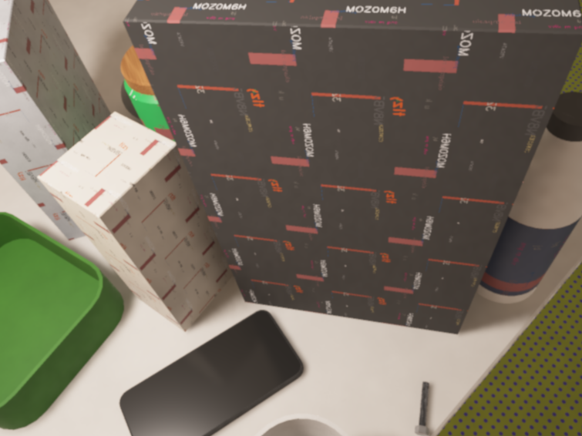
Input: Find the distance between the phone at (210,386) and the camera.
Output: 420 millimetres
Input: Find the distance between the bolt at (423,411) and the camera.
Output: 390 millimetres
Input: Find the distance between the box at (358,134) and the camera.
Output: 256 millimetres
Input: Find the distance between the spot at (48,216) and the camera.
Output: 501 millimetres
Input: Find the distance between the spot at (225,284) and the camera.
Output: 485 millimetres
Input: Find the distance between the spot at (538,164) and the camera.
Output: 320 millimetres
